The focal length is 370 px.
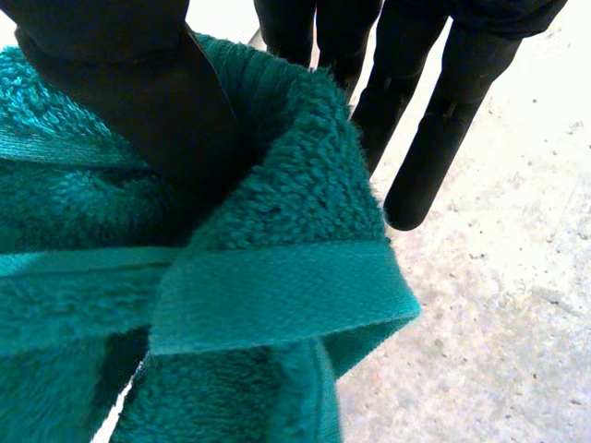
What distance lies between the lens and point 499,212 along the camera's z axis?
25.72 inches

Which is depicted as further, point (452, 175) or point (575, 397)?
point (452, 175)

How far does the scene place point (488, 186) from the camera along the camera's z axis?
2.209ft

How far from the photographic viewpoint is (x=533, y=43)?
28.59 inches

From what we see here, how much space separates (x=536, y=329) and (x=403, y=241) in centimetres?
25.4

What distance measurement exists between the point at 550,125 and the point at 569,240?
218 mm

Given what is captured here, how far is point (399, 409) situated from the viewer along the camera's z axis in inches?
24.22

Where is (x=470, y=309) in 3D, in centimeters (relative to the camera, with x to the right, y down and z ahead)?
(30.7, 15.7, 62.3)

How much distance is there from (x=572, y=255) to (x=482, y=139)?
256mm

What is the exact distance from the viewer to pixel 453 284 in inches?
25.36

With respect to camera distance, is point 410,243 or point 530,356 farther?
point 410,243

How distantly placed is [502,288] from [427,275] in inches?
4.86

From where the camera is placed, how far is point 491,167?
681mm

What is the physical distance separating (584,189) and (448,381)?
0.403m

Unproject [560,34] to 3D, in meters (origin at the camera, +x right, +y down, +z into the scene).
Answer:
(0.530, -0.363, 0.712)

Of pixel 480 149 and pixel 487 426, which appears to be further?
pixel 480 149

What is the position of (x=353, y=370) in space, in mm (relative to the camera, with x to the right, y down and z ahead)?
(110, 275, 657)

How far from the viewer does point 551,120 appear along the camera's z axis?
669mm

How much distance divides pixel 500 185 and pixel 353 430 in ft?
1.687

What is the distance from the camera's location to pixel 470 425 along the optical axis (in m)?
0.575

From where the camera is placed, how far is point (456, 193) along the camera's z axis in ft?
2.259
